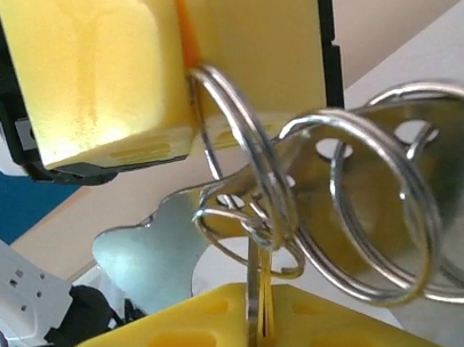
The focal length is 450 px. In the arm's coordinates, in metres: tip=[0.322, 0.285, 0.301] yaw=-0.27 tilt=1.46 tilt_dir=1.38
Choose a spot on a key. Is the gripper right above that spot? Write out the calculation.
Key: pixel (257, 297)
Going straight down, the gripper lands: below the image
Offset right in the image ≈ 0.007 m
Offset up in the image ≈ -0.009 m, ignoring height (the point only appears above the landing spot because of the viewpoint)
Image right, in the arm's axes = (cos(yaw), sin(yaw)) = (cos(-0.27), sin(-0.27)) = (0.964, -0.267)
Image up, in the arm's axes = (-sin(yaw), cos(yaw)) = (0.267, 0.964)
Move = offset right · image right + offset up · image up = 0.007 · (0.964, -0.267) + (-0.009) · (0.267, 0.964) = (0.004, -0.011) m
Goal = tip + move = (0.322, 0.285) + (0.004, -0.011) = (0.326, 0.274) m
Distance to move = √(0.004² + (-0.011)²) = 0.012 m
Lined up (within 0.02 m)? 0.012 < 0.02, so yes
